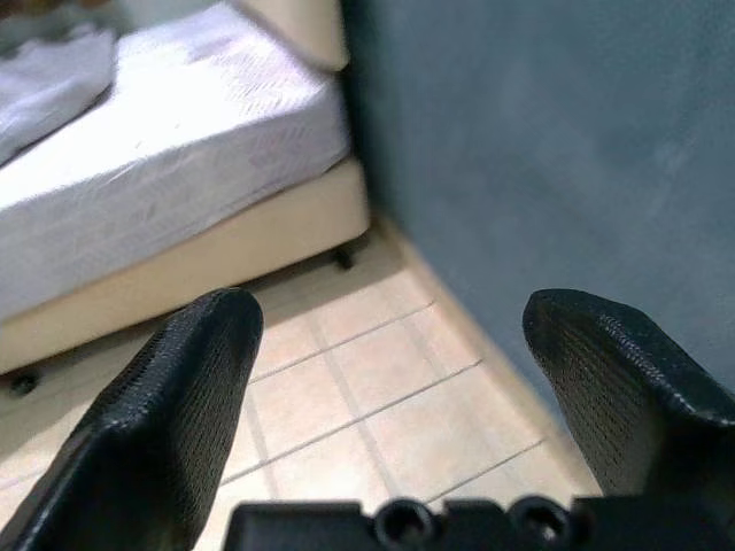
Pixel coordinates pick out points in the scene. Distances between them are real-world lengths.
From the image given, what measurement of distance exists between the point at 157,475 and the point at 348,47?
0.958 m

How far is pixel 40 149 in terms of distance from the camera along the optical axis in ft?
2.821

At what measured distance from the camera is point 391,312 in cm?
104.5

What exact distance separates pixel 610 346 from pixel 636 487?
0.020 metres

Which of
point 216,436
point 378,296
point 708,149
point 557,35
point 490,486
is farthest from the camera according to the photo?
point 378,296

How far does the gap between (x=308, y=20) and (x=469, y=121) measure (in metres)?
0.382

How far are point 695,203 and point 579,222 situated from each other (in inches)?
5.21

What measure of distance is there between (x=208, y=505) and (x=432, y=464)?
2.611 feet

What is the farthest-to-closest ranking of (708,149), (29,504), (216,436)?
1. (708,149)
2. (216,436)
3. (29,504)

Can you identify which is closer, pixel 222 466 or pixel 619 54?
pixel 222 466

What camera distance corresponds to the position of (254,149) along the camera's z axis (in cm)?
87.9

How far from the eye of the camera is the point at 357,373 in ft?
3.107

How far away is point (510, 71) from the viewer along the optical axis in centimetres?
51.3

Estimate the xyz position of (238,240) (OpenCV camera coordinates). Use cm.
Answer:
(-27.4, -6.4, 98.6)

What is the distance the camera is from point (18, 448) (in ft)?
3.032

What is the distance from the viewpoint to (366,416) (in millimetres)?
880

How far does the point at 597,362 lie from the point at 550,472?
2.648 feet

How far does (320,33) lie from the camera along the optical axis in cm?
81.3

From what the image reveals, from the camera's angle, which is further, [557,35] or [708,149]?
[557,35]

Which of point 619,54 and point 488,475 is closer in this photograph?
point 619,54

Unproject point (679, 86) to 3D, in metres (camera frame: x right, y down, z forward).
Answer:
(0.240, -0.142, 0.355)

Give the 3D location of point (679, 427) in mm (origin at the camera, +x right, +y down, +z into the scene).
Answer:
(40, 20, 59)

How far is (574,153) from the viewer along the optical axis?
47.5 centimetres
